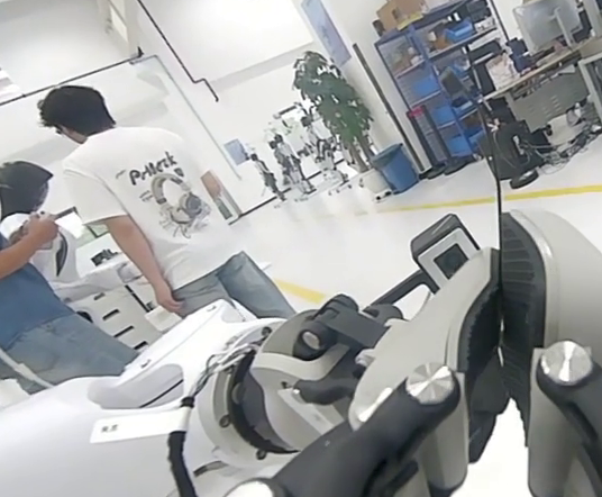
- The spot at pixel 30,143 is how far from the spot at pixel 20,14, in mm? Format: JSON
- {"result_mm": 1701}
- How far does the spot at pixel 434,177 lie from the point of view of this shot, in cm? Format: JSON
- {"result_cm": 534.9}
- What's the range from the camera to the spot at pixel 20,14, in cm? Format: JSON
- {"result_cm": 755.8}
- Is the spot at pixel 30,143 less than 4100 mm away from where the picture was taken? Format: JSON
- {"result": false}
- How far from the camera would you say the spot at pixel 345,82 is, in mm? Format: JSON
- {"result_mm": 5509}
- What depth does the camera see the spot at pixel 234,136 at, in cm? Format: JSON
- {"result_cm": 719.2}
